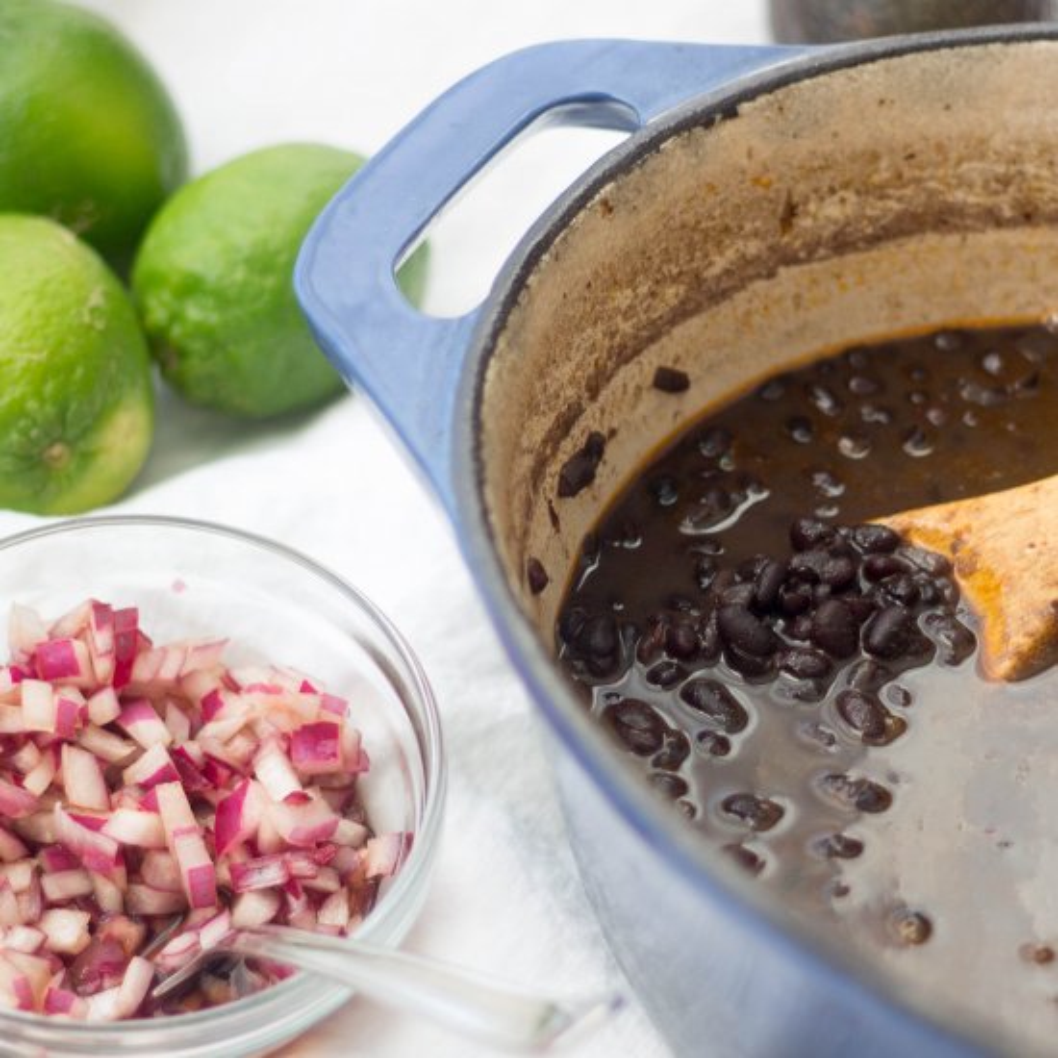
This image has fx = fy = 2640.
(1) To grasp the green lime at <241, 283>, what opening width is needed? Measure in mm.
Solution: 53
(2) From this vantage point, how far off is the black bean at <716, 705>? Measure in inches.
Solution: 16.9
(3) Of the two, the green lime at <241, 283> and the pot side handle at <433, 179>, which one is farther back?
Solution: green lime
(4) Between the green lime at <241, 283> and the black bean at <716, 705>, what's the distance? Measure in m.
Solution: 0.153
